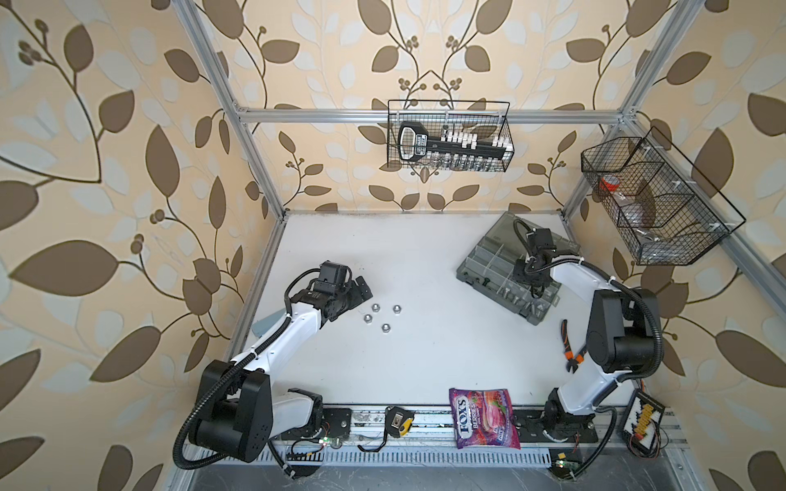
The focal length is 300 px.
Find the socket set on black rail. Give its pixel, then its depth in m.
(450, 150), 0.864 m
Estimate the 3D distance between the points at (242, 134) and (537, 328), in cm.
111.1
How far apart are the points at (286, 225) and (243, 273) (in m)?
0.270
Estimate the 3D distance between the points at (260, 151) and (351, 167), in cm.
31.8
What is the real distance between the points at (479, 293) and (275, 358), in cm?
68.1
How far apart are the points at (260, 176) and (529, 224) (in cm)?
103.8
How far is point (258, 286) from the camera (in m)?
1.078
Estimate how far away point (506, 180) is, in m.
1.144
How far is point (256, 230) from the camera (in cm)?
107.4
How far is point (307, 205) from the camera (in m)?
1.242
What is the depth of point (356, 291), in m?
0.791
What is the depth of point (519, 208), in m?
1.242
